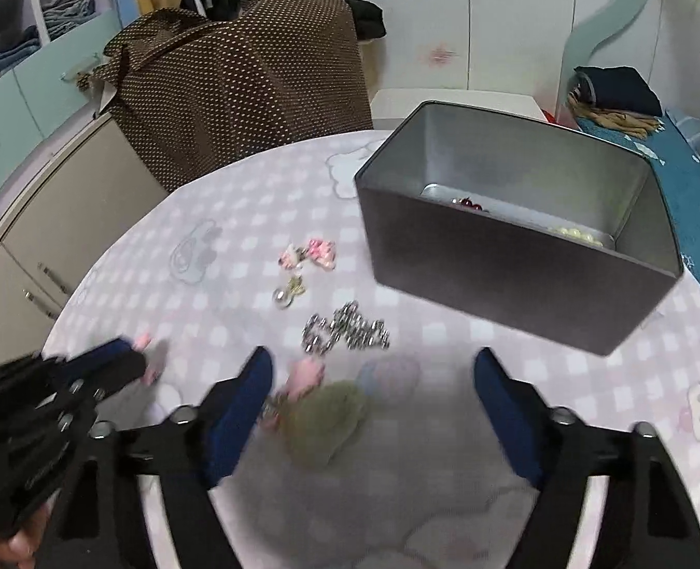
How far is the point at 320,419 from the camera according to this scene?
133 millimetres

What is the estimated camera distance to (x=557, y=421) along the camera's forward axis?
0.211ft

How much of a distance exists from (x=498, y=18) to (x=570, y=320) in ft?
3.998

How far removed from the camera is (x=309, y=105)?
62.8 centimetres

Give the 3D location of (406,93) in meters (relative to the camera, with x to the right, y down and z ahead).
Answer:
(0.206, -0.730, 1.058)

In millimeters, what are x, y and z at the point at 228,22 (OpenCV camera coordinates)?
(-227, -455, 393)

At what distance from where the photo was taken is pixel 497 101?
93.1cm

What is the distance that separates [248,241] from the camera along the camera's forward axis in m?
0.221

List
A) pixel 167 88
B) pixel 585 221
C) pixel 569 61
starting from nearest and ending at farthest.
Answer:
pixel 585 221, pixel 167 88, pixel 569 61

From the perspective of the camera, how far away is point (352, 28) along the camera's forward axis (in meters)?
0.670

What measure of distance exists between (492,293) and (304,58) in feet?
2.206

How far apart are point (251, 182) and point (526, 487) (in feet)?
0.965

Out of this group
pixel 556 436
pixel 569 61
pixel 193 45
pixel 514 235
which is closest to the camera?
pixel 556 436

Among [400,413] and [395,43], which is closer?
[400,413]

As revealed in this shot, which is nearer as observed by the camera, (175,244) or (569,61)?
(175,244)

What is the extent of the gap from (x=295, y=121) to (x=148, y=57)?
39.5cm

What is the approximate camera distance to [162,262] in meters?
0.229

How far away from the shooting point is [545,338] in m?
0.138

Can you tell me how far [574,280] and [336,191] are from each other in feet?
0.588

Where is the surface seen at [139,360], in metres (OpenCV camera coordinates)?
(-0.118, 0.043, 0.148)

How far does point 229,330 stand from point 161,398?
6.2cm

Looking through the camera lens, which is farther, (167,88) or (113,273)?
(167,88)

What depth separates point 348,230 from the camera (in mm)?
209
